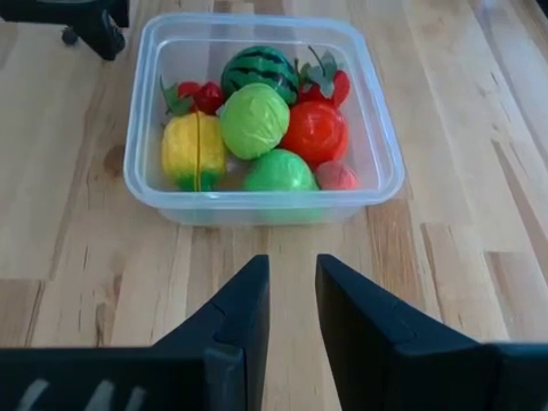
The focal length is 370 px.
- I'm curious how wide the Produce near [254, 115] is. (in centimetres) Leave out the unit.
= 4.9
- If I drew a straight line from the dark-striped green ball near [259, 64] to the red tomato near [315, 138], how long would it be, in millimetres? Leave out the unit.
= 70
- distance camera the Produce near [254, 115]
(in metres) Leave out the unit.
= 0.244
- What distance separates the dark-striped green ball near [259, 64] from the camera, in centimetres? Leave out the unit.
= 27.8
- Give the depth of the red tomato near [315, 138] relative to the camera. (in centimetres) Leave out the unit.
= 27.3
